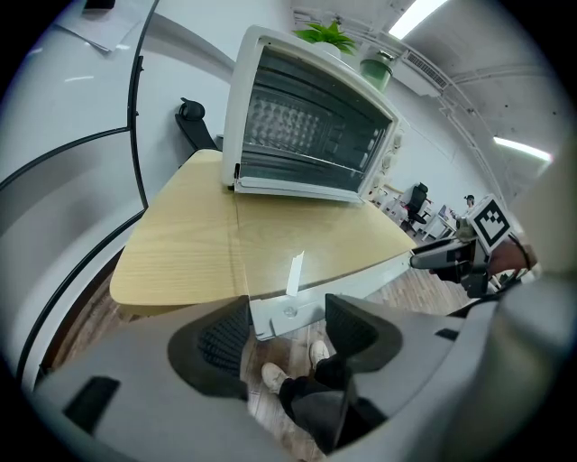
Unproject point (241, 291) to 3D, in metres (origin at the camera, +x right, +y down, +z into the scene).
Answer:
(-0.043, 0.060, 0.118)

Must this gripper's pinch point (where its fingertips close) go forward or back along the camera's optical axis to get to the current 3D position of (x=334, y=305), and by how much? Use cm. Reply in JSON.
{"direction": "back", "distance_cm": 3.2}

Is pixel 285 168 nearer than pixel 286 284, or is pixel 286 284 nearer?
pixel 286 284

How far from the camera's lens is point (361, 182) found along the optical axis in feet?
1.114

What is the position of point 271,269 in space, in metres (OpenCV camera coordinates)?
(-0.016, 0.045, 0.146)

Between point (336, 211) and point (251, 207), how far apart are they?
190 millimetres

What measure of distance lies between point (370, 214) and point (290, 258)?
316 mm

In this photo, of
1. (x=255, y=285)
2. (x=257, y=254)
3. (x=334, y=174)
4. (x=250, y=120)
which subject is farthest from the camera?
(x=334, y=174)

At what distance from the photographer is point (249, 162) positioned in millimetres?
221

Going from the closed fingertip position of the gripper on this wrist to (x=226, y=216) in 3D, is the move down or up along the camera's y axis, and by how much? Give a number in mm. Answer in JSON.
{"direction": "up", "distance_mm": 72}

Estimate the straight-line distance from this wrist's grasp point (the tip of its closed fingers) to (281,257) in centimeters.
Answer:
5.7

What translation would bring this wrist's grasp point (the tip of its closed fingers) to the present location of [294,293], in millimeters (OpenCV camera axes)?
(0, 12, 18)

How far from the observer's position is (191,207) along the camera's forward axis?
18.7cm

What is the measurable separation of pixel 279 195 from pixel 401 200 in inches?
156.43

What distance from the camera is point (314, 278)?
150 mm

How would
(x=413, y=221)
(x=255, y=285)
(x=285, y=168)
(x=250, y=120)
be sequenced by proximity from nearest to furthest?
(x=255, y=285) < (x=250, y=120) < (x=285, y=168) < (x=413, y=221)

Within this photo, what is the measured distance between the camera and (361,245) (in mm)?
224

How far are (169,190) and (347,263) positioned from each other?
0.330 meters

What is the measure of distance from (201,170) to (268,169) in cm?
19.6

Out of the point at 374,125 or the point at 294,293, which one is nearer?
the point at 294,293

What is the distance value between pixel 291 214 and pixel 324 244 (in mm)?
79

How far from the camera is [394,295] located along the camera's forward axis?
1.021m

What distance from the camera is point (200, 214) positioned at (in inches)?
7.12

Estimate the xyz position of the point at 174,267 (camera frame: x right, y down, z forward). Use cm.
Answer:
(-11.5, 4.0, 11.3)

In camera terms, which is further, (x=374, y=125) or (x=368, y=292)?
(x=374, y=125)

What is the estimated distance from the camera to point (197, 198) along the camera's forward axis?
0.680 ft

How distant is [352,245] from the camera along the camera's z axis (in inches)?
8.56
